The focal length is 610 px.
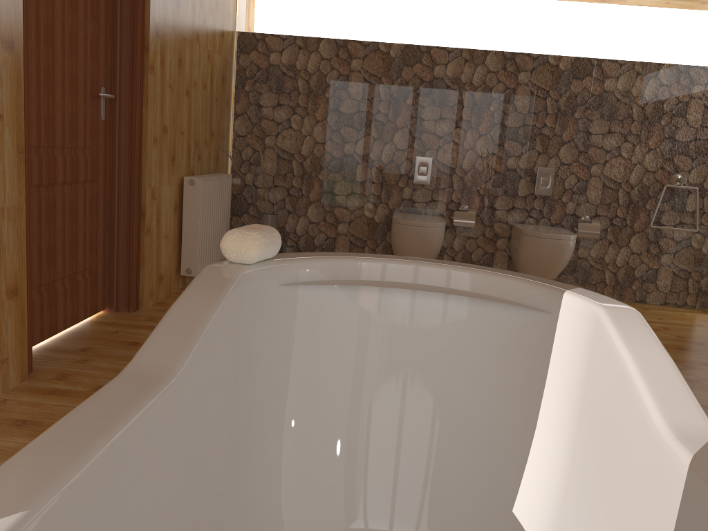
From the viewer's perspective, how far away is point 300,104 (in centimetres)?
450

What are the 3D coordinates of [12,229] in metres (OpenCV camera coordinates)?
(-1.18, -0.12, 2.11)

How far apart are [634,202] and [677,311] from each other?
2.75 ft

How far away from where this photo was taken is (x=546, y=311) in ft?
4.36

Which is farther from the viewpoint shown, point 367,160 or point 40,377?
point 367,160

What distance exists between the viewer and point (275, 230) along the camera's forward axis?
1353mm

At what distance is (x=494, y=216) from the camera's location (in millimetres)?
4526

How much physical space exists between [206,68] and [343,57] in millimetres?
1025

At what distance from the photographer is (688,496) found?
0.77 meters

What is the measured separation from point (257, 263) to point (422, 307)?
0.43m

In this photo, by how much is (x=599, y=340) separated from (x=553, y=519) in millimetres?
372

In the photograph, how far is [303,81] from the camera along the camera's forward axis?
4.47 m

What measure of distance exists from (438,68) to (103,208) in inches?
99.8

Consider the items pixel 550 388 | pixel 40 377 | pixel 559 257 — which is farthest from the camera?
pixel 559 257

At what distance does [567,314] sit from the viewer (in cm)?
127

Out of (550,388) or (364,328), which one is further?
(364,328)

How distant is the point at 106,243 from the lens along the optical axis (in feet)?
10.3

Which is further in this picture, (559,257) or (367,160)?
(367,160)

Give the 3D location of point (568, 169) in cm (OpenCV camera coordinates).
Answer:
(155, -69, 442)

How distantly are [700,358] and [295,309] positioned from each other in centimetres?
279

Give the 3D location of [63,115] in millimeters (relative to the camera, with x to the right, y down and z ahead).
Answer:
(-1250, -646, 2636)

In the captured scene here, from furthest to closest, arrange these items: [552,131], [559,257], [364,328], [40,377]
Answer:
[552,131] > [559,257] > [40,377] > [364,328]

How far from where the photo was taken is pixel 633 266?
4.51 meters
